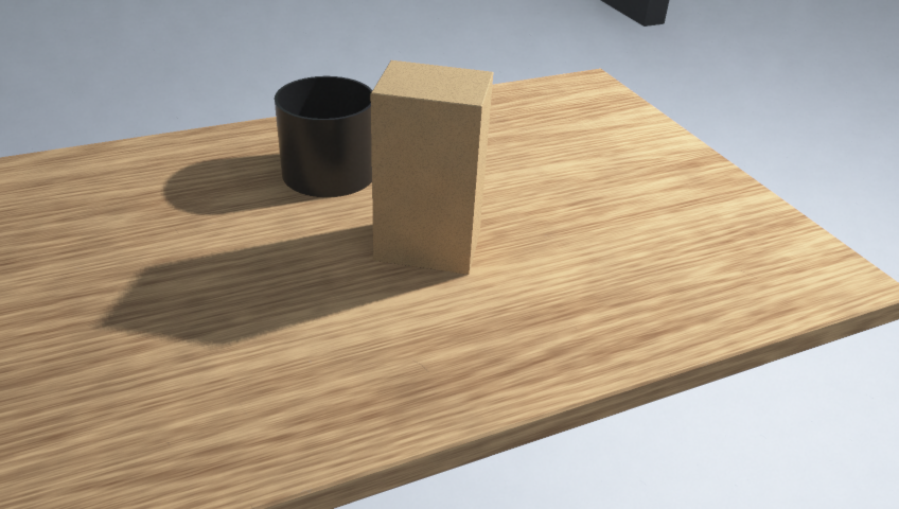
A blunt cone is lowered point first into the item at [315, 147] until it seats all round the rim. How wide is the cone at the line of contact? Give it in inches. 4 inches.
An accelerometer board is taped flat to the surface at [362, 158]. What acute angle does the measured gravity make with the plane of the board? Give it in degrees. 0 deg.
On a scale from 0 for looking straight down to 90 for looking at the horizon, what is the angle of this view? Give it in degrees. 53 deg.
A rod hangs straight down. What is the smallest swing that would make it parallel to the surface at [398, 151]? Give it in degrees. 0 deg.
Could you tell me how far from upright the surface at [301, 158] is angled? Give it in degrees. 0 deg.
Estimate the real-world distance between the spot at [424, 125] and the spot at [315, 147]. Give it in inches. 7 inches.
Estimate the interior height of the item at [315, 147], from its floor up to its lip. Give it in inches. 4 inches.
